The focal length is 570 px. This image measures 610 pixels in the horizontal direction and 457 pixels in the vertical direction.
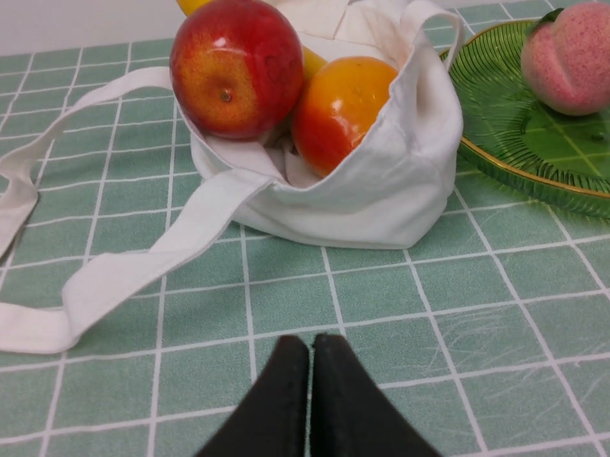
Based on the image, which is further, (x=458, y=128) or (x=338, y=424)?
(x=458, y=128)

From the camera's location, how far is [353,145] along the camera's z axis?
1.102 feet

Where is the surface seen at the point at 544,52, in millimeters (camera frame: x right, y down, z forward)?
(168, -124, 409)

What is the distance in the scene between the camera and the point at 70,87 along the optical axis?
1.675 feet

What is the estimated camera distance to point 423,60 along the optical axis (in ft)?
1.15

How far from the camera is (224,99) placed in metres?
0.32

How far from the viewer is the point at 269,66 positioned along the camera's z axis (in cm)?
31.3

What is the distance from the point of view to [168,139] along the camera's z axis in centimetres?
44.2

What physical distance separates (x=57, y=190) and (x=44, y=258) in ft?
0.23

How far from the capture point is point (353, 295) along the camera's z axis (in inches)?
12.33

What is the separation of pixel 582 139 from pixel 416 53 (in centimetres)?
16.0

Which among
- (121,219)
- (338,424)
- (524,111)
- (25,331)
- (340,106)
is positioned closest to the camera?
(338,424)

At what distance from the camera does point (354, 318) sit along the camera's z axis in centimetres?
30.1

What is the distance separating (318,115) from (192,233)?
0.12 m

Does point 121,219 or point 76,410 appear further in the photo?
point 121,219

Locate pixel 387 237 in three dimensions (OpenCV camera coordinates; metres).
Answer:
(0.046, 0.005, 0.321)

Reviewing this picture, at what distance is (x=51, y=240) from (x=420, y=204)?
0.744 feet

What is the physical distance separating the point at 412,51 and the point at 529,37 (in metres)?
0.14

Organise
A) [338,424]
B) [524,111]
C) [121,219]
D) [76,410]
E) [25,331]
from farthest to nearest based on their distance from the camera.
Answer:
1. [524,111]
2. [121,219]
3. [25,331]
4. [76,410]
5. [338,424]

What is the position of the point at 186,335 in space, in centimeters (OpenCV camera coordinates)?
(-6.2, 5.6, 29.7)

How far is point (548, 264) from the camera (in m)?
0.33

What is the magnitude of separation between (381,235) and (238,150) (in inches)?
3.99

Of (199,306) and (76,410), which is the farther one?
(199,306)
